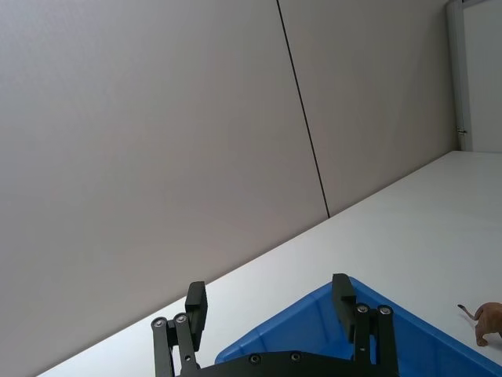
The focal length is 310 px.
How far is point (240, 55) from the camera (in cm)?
51.4
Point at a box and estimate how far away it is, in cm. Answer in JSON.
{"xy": [409, 334], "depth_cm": 28.2}
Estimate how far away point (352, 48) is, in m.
0.608
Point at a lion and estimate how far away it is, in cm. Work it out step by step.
Position in the image: (489, 320)
Endpoints: (479, 307), (481, 347)
Size in the image = sqrt((481 - 479)**2 + (347 - 307)**2) = 40 px
True size ~ 3.8 cm
Depth = focal length * true size / size in the image = 310 * 3.8 / 40 = 29.4 cm
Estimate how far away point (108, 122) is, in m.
0.439
